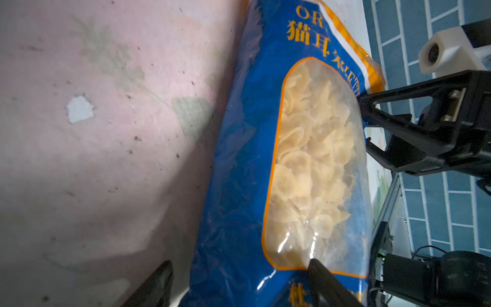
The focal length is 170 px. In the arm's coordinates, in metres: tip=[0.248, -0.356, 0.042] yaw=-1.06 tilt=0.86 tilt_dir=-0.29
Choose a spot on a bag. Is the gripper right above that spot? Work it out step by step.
Bag: at (252, 159)
Going straight down, the gripper lands at: (237, 267)
Offset right in the image ≈ -0.001 m
Offset up in the image ≈ 0.054 m
Image right, in the arm's axes = (cos(yaw), sin(yaw)) = (cos(-1.06), sin(-1.06)) = (0.489, -0.872)
Image up, in the arm's axes = (-sin(yaw), cos(yaw)) = (0.872, 0.489)
Move = offset right × image right + offset up × image up = -0.001 × (0.489, -0.872) + 0.054 × (0.872, 0.489) = (0.047, 0.027) m
New position = tip + move = (0.248, -0.356) + (0.047, 0.027) = (0.295, -0.329) m
Distance to move = √(0.047² + 0.027²) = 0.054 m
Lined up (within 0.02 m)? 0.054 ≥ 0.02, so no
